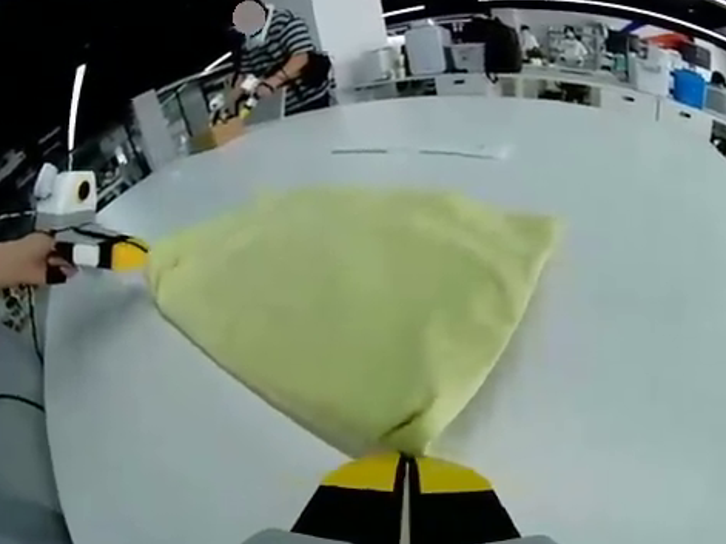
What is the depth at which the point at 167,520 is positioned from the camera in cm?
10.7

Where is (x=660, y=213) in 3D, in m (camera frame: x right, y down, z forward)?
(0.273, -0.064, 0.208)

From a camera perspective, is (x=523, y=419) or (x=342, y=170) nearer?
(x=523, y=419)

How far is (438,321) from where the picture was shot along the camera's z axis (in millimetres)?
159

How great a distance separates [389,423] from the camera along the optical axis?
0.12 m

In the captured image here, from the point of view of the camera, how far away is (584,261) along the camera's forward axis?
18.0 centimetres

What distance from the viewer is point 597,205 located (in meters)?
0.24

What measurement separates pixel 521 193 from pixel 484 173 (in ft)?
0.22

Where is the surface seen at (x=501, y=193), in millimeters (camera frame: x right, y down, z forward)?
(132, -79, 291)

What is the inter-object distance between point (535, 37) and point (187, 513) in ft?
20.19

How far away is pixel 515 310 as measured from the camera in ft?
0.50

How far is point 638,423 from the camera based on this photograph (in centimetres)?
8.6

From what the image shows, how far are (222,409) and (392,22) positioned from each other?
6176 millimetres

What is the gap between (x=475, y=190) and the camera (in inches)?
12.17

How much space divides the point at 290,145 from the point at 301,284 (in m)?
0.59

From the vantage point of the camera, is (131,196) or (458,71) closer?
(131,196)

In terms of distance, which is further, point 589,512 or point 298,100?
point 298,100
